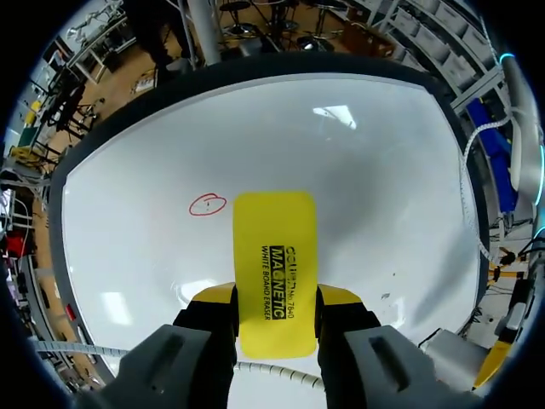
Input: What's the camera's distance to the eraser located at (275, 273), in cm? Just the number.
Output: 8.9
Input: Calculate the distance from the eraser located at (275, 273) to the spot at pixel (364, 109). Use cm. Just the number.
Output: 25.3
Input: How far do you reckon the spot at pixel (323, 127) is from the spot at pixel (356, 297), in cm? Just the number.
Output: 19.5
